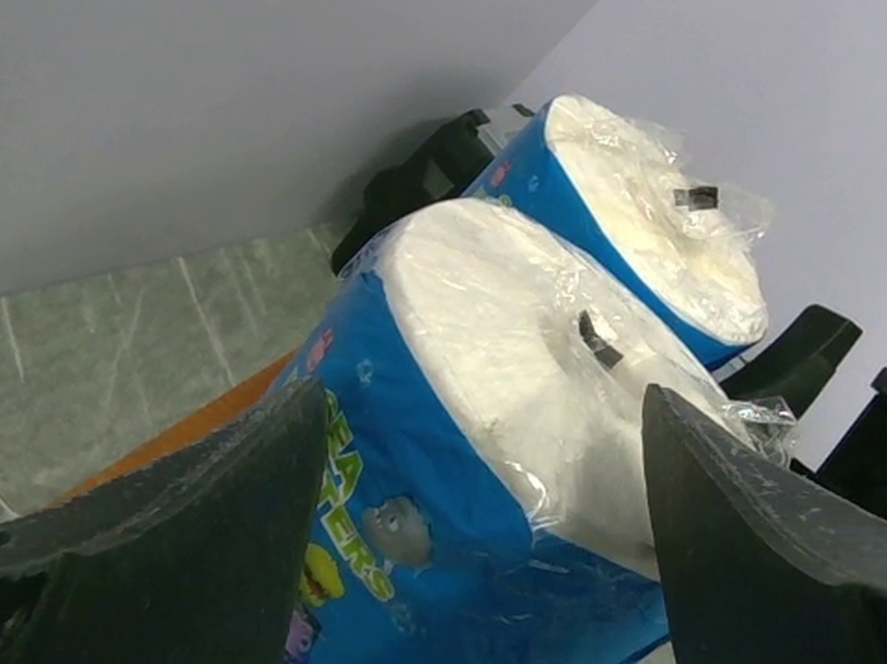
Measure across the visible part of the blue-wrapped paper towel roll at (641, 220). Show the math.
Actual size ~ 10.6 cm
Edges: (520, 134), (767, 311)
Size in pixels = sqrt((767 - 520)**2 + (311 - 134)**2) = 304 px
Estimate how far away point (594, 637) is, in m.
0.150
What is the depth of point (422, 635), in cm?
15.3
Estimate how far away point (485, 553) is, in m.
0.140
